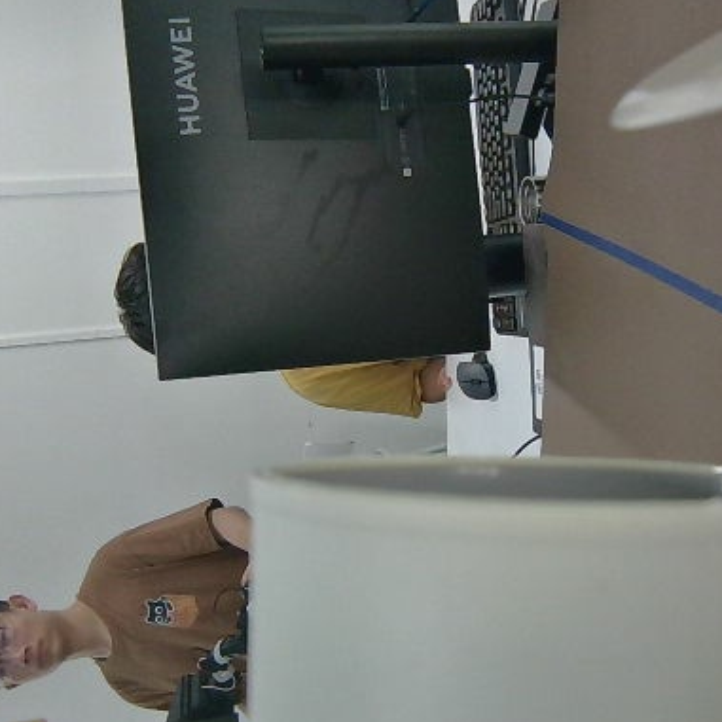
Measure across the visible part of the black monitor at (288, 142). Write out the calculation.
Real size ≈ 31.5 cm
Edges: (137, 156), (471, 126)
Apparent size = sqrt((471 - 137)^2 + (156 - 126)^2) = 335 px
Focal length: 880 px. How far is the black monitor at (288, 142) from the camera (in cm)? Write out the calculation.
Depth = focal length * real size / apparent size = 880 * 31.5 / 335 = 82.7 cm
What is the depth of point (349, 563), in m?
0.127
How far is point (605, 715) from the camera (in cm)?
11.8
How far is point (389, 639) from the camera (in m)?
0.122
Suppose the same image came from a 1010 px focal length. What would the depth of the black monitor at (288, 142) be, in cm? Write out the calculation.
Depth = focal length * real size / apparent size = 1010 * 31.5 / 335 = 95.0 cm
